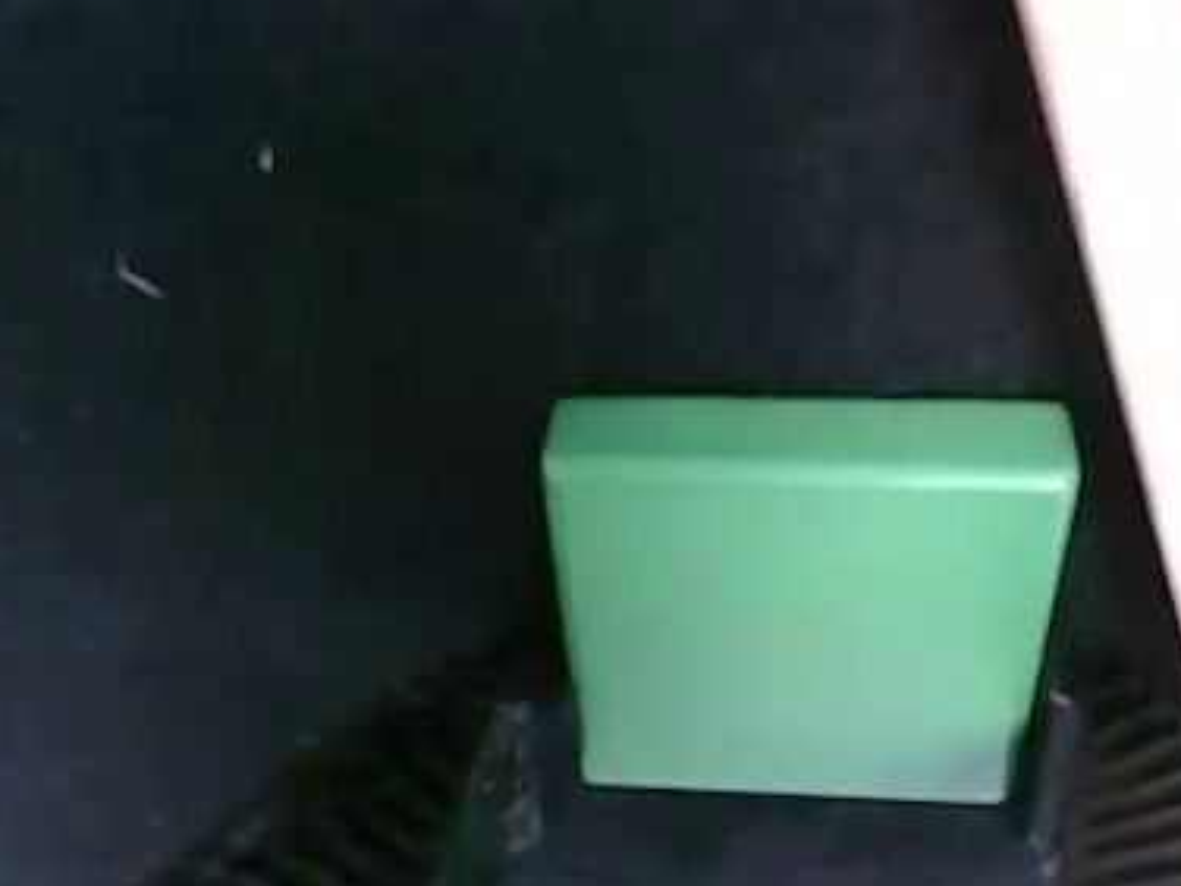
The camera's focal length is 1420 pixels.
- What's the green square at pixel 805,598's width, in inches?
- Approximately 1.4 inches
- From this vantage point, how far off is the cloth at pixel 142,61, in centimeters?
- Approximately 8.8 centimeters
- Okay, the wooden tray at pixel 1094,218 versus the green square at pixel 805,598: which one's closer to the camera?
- The wooden tray
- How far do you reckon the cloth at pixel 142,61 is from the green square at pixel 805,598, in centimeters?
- Approximately 5.7 centimeters
